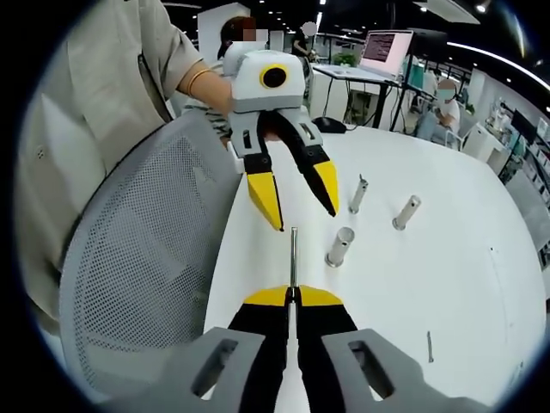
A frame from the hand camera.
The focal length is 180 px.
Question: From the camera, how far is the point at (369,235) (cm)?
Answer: About 25.8 centimetres

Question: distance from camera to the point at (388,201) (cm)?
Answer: About 30.5 centimetres

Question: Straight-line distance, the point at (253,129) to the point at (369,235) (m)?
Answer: About 0.220 metres

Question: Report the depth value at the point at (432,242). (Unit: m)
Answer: About 0.242 metres

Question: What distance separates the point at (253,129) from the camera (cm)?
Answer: About 16.3 centimetres

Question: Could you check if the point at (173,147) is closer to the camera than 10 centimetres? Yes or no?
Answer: No

